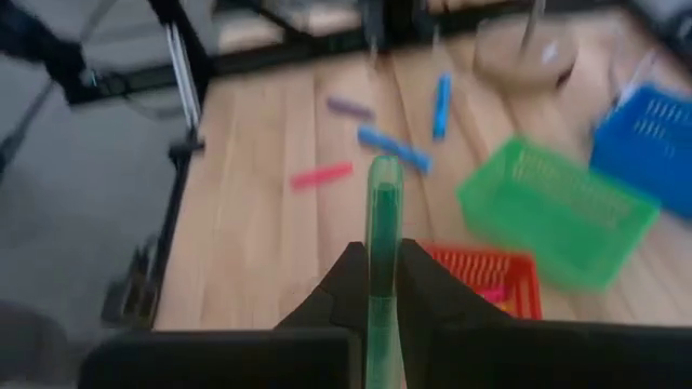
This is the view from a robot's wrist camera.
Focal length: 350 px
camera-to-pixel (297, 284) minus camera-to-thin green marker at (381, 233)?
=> 30.0 cm.
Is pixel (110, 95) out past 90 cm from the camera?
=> No.
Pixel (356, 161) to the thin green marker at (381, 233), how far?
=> 39.4 cm.
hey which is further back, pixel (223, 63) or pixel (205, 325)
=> Pixel (223, 63).
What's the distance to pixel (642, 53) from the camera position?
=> 51.2 cm.
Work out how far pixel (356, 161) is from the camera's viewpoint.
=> 48.6 cm.
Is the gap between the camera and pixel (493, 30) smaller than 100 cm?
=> Yes.
